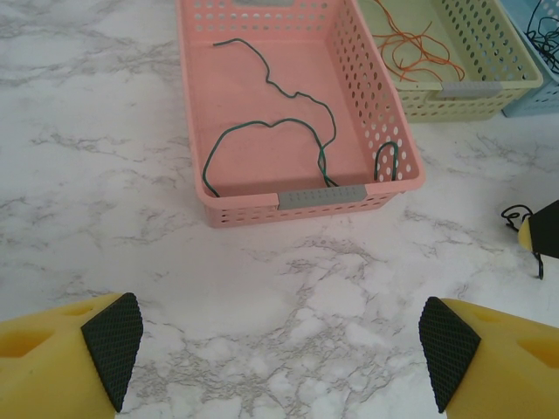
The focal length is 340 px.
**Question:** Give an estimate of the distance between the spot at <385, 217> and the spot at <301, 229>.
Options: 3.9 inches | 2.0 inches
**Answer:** 3.9 inches

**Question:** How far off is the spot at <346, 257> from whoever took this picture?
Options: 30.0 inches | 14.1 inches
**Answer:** 14.1 inches

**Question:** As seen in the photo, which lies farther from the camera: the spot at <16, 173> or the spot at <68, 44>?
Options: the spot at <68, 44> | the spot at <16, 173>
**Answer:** the spot at <68, 44>

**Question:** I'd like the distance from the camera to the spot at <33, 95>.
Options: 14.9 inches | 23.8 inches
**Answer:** 14.9 inches

